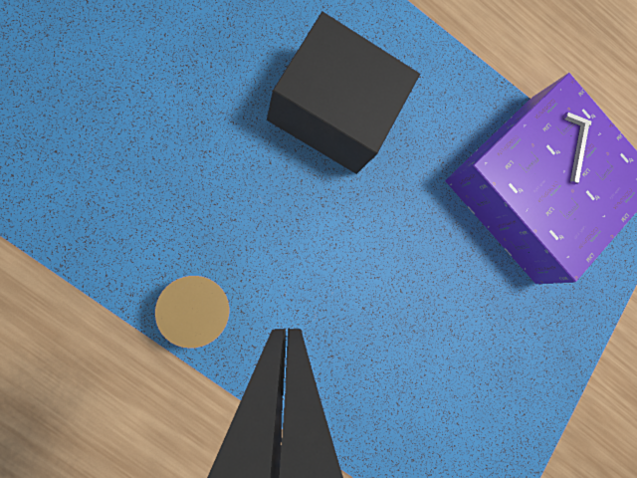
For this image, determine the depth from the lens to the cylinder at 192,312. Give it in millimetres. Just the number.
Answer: 325
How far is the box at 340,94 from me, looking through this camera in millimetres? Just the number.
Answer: 339
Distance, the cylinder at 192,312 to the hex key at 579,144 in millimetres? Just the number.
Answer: 340
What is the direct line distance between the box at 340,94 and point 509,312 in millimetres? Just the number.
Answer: 242
